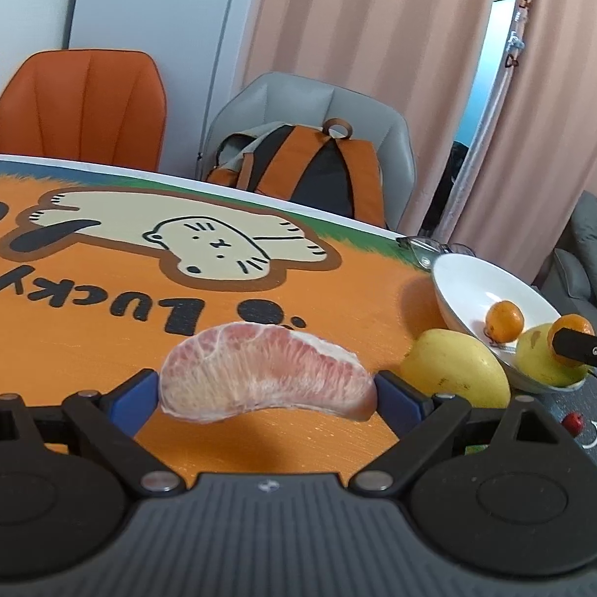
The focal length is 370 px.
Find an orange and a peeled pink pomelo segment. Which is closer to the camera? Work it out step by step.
Orange: at (504, 327), depth ≈ 29.2 cm
Peeled pink pomelo segment: at (226, 371), depth ≈ 13.3 cm
Compare the depths: 13.3 < 29.2
Closer to the camera: peeled pink pomelo segment
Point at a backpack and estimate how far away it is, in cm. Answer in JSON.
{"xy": [294, 163], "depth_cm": 68.6}
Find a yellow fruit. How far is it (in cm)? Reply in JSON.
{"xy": [452, 362], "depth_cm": 20.3}
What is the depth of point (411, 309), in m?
0.335
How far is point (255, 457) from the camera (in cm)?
18.2
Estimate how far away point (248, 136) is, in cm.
73.6
